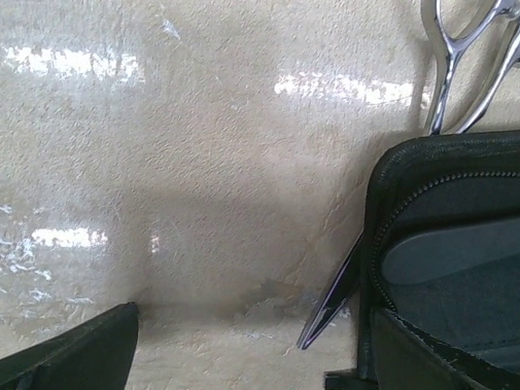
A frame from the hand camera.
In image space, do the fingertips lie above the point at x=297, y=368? Yes.
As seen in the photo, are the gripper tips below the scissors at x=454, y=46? Yes.
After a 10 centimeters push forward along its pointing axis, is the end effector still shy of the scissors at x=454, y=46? No.
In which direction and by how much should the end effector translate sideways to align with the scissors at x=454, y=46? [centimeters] 6.6 centimeters to the right.
